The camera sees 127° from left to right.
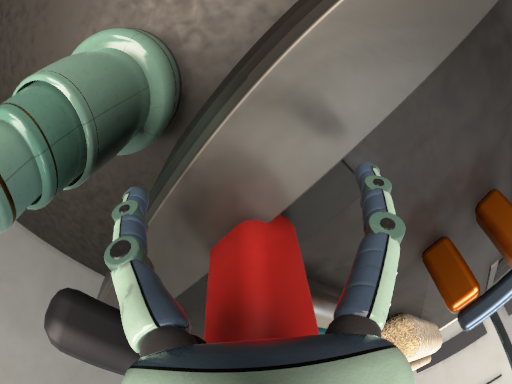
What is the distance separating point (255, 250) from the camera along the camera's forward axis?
0.116 meters

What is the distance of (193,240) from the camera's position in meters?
0.143

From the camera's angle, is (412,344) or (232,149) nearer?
(232,149)

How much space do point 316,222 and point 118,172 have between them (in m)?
1.078

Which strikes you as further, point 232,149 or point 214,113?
point 214,113

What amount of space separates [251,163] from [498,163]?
0.307m

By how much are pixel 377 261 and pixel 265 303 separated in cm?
6.0

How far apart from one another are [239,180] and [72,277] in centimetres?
195.7

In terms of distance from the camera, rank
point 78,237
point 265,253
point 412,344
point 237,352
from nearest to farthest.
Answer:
point 237,352
point 265,253
point 412,344
point 78,237

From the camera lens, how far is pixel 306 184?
0.121 metres

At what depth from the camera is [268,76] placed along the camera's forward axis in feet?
0.285

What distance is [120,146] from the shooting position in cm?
53.8

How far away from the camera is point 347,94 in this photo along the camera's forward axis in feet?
0.303

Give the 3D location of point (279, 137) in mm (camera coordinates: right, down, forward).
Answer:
(11, -25, 104)

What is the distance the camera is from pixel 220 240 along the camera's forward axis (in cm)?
14.4

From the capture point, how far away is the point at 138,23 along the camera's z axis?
1.986ft

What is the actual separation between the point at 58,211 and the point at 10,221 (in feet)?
4.024

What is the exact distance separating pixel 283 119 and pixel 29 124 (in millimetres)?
422

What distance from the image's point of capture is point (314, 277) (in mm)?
252

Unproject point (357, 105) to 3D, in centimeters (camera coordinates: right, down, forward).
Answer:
(4.8, -4.1, 9.5)

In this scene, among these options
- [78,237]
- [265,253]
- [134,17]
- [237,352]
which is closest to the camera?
[237,352]

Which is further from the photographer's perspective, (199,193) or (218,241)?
(218,241)

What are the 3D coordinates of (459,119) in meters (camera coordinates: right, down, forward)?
(0.178, -0.063, 0.138)
